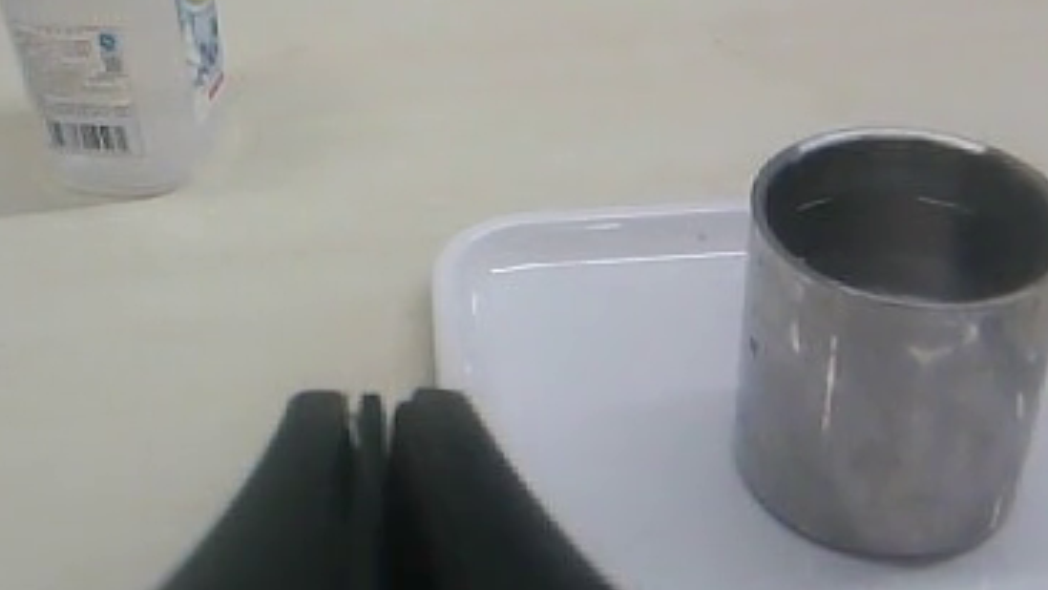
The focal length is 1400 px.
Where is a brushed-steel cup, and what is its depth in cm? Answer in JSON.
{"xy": [909, 253], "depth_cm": 35.4}
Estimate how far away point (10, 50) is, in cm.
60.3
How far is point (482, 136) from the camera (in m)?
0.517
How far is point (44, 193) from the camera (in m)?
0.507
